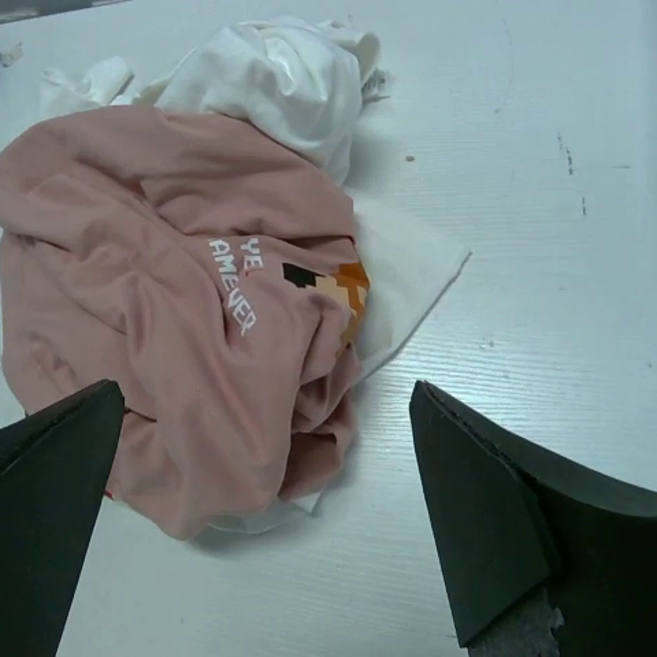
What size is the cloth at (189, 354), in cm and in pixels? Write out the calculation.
Real size ≈ 26.9 cm
Edges: (157, 109), (211, 518)
Size in pixels = sqrt((211 - 157)^2 + (518 - 109)^2) = 413 px
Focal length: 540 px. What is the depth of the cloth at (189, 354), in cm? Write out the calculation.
Depth = focal length * real size / size in pixels = 540 * 26.9 / 413 = 35.2 cm
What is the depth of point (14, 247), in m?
0.446
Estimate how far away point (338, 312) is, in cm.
30.1
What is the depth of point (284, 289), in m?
0.302
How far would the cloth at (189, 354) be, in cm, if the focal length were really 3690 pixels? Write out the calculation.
Depth = focal length * real size / size in pixels = 3690 * 26.9 / 413 = 240.3 cm
